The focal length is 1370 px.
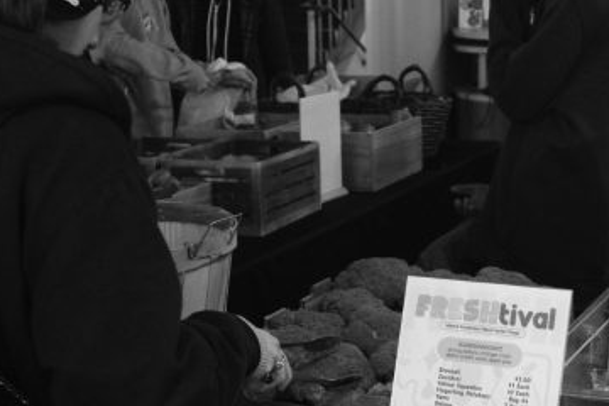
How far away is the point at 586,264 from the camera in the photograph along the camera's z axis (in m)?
3.15

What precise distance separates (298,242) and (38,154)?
1.84 meters

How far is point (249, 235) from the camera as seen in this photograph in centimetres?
326

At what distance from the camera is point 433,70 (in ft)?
22.7

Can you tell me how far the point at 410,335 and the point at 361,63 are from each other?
10295mm

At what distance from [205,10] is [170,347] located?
4.20 metres

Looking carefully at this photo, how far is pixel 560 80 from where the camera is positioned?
2967mm

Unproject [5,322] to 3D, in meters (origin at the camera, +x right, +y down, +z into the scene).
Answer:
(-0.30, 0.12, 1.40)

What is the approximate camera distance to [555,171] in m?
3.08

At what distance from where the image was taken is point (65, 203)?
1.35m

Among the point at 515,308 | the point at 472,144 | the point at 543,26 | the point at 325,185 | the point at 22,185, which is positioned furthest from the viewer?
the point at 472,144

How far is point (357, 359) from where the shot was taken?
207 centimetres

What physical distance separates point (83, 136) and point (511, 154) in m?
1.93

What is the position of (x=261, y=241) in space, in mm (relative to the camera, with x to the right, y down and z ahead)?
(-101, 89, 3212)

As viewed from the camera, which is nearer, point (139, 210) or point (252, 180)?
point (139, 210)

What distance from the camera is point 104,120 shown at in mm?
1398

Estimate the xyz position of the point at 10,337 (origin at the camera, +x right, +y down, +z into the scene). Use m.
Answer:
(-0.30, 0.14, 1.41)

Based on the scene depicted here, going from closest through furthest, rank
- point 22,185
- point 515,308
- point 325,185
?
point 22,185
point 515,308
point 325,185

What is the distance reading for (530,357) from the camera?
5.45 feet

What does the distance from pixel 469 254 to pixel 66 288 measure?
80.7 inches

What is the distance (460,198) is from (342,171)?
364 millimetres

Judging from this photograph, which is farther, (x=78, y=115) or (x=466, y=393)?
(x=466, y=393)

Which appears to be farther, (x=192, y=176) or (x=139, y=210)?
(x=192, y=176)
